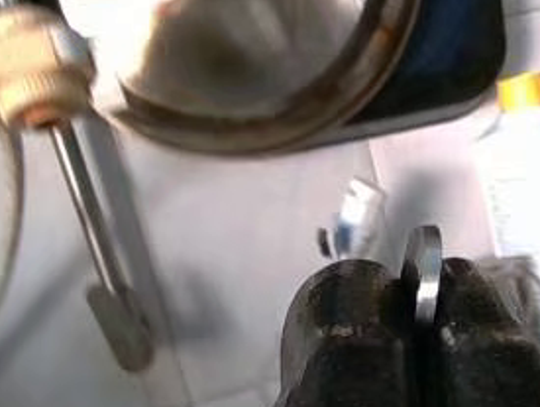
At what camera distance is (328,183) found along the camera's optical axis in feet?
2.090

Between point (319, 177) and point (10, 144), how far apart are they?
250 millimetres

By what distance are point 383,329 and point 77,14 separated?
0.503m

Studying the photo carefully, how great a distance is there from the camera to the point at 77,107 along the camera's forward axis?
0.412 metres

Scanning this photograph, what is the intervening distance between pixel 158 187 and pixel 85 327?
0.391 feet

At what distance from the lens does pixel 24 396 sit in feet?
1.984

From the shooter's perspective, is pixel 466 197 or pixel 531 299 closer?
pixel 531 299

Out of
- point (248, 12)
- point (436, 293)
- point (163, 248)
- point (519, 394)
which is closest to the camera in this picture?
point (519, 394)

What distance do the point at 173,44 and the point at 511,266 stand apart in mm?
292

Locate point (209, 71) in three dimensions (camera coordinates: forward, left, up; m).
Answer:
(0.547, 0.041, 0.089)

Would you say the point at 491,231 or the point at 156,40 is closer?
the point at 156,40

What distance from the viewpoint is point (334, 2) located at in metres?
0.532

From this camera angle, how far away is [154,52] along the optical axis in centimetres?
54.5

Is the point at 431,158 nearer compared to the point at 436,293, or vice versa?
the point at 436,293

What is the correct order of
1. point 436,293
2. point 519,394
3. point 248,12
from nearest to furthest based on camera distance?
point 519,394 → point 436,293 → point 248,12

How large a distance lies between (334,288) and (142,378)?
0.552m

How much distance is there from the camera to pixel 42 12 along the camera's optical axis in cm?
40.9

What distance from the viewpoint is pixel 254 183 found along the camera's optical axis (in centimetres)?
62.6

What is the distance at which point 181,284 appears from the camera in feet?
2.034

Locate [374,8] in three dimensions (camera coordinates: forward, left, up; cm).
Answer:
(53.9, -7.1, 13.2)

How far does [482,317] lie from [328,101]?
500mm

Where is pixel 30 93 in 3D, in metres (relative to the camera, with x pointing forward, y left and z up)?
(0.398, 0.116, 0.053)

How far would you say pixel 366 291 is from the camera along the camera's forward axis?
9.0 centimetres
